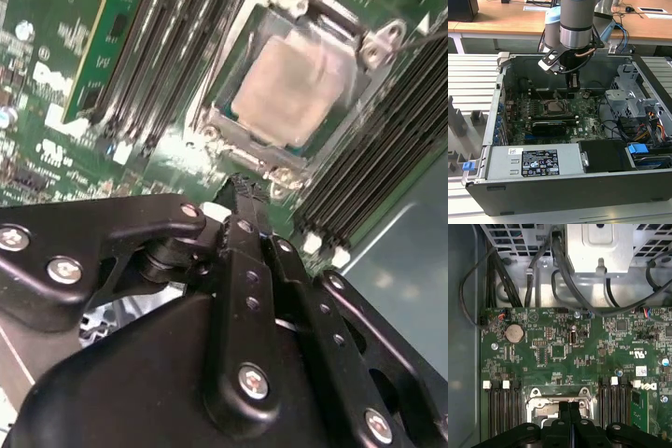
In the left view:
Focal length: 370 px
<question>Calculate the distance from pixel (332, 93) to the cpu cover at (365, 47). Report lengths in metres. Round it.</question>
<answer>0.02 m</answer>
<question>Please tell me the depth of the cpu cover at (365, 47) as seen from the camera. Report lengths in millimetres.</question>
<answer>167 mm</answer>
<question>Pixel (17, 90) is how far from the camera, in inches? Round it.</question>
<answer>7 in</answer>
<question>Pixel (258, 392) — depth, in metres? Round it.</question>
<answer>0.06 m</answer>
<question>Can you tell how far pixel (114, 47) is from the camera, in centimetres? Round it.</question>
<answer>16 cm</answer>
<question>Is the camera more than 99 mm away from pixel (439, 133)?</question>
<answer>yes</answer>
